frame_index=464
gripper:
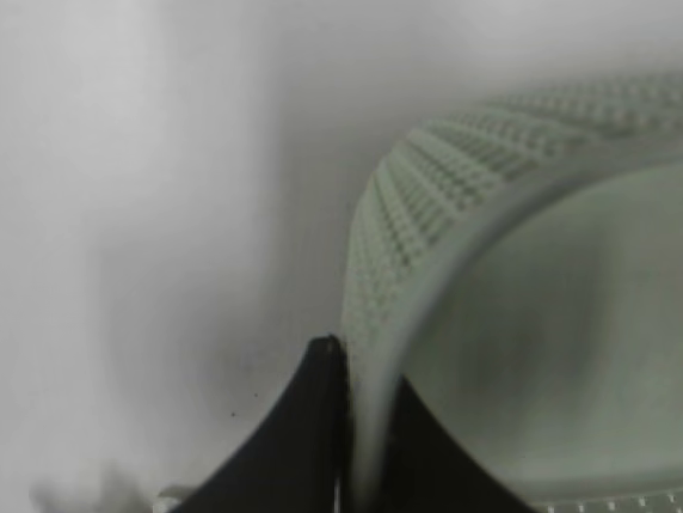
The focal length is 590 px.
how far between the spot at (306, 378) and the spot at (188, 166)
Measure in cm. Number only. 8.4
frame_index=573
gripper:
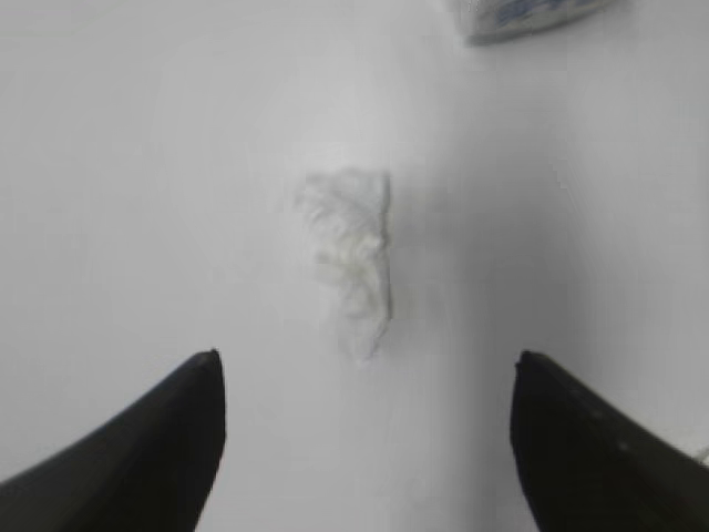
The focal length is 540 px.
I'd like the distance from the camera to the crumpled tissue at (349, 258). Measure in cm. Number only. 26.0
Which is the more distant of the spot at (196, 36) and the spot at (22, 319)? spot at (22, 319)
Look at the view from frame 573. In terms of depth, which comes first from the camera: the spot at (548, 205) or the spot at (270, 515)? spot at (548, 205)
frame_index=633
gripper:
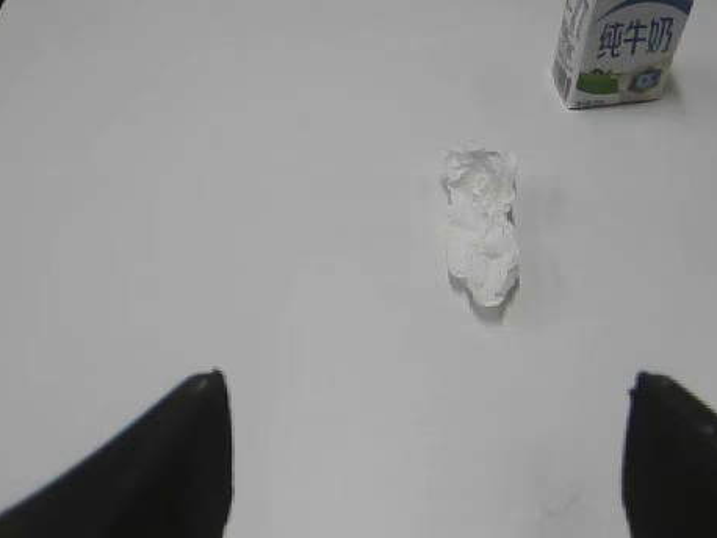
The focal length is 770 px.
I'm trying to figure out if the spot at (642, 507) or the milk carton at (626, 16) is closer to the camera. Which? spot at (642, 507)
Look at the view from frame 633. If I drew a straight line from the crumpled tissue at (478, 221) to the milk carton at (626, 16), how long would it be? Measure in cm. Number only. 15.2
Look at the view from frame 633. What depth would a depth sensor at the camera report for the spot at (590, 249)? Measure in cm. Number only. 41.4
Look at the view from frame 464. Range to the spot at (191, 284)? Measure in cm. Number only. 17.4
